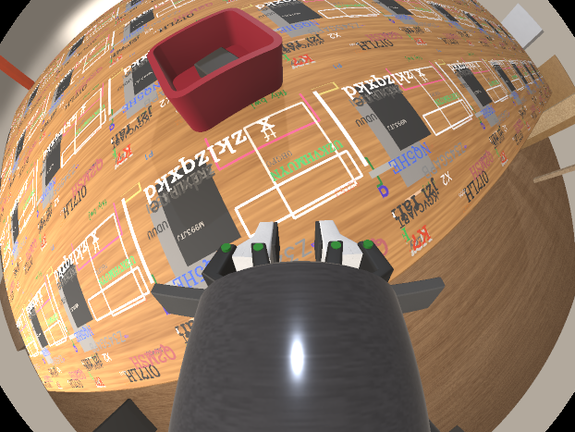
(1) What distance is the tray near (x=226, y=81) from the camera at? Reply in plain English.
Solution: Estimated at 11.7 cm.
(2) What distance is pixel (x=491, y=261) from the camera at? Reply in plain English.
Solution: Estimated at 101.6 cm.
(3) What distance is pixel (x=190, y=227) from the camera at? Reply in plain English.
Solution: Estimated at 14.5 cm.
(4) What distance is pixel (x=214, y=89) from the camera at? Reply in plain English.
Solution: Estimated at 11.7 cm.
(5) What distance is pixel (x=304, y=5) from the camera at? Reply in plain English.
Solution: Estimated at 18.0 cm.
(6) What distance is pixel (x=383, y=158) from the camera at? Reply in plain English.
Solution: Estimated at 15.3 cm.
